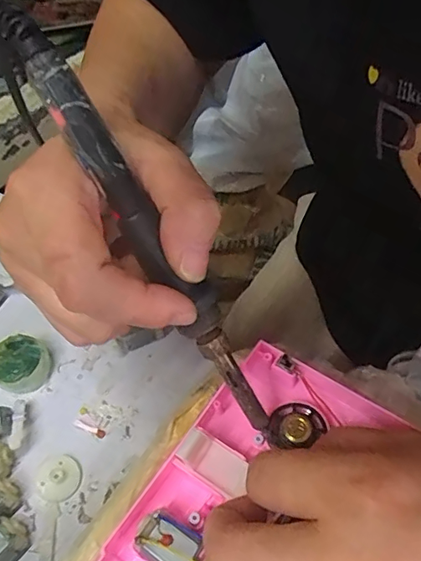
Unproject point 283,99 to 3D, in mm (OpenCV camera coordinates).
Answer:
(91, -225, 633)

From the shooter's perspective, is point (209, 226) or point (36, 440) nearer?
point (209, 226)

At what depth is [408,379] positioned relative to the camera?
10.24 inches

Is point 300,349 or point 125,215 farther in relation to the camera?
point 300,349

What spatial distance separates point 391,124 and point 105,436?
21.5 cm

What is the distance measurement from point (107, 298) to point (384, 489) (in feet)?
0.348

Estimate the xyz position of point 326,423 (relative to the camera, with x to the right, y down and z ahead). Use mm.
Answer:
(55, 68, 231)

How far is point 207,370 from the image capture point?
29.5 centimetres

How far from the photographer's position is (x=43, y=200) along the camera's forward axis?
0.173 meters

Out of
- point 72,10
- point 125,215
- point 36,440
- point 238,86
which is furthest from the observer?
point 238,86

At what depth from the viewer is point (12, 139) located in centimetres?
45.4

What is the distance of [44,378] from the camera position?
30.1 cm

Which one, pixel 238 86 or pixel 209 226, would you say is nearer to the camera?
pixel 209 226

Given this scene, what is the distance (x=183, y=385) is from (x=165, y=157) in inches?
5.80

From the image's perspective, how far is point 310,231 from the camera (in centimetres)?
42.4

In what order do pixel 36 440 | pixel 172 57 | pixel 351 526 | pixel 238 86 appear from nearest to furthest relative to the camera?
pixel 351 526, pixel 36 440, pixel 172 57, pixel 238 86

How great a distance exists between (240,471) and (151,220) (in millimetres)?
116

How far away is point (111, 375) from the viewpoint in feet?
0.984

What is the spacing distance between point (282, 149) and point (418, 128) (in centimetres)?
45.6

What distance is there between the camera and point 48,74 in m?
0.172

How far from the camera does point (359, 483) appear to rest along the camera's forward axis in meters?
0.151

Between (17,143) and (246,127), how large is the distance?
31.7 centimetres

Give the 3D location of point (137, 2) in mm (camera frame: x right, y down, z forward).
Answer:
(-50, -191, 357)
